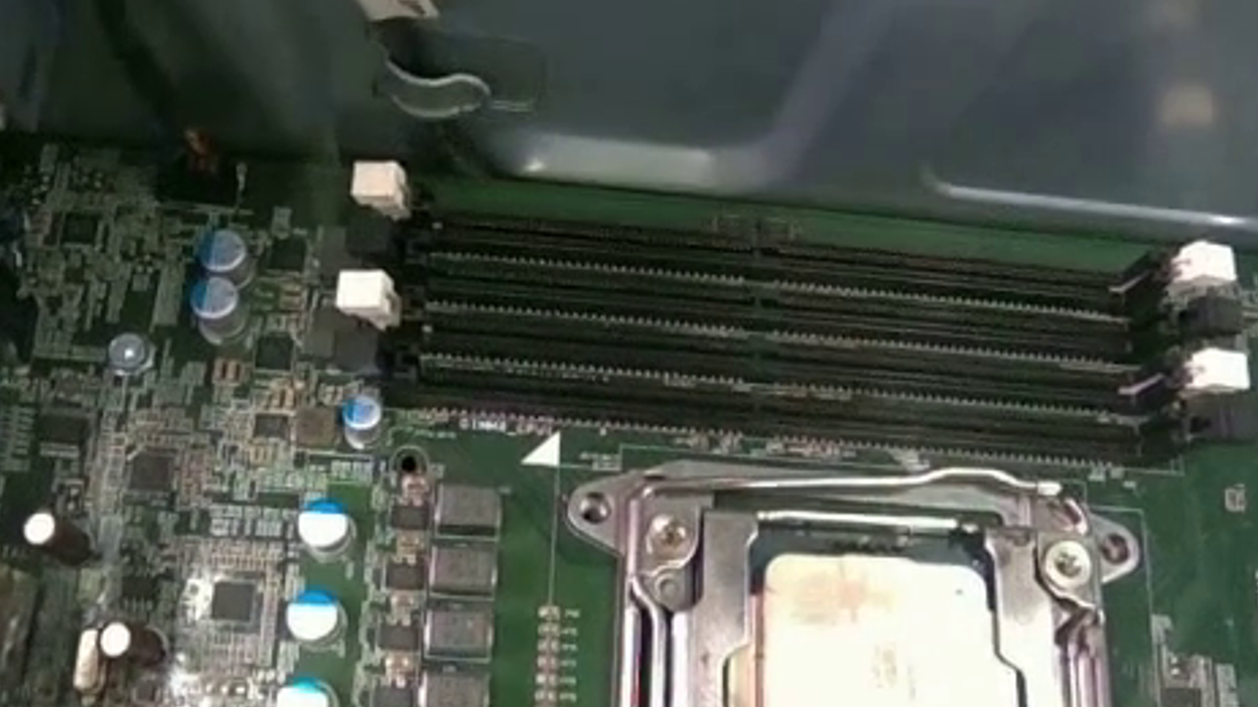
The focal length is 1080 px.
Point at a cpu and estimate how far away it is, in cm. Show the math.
Position in the image: (887, 689)
Edge pixels: (729, 682), (1016, 703)
Span in pixels = √((1016 - 729)² + (703 - 682)²) = 288 px
Actual span ≈ 4.9 cm
Distance from the camera = focal length · actual span / span in pixels = 1080 · 4.9 / 288 = 18.4 cm
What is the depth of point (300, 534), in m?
0.18
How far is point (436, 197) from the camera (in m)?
0.20
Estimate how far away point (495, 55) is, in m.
0.18
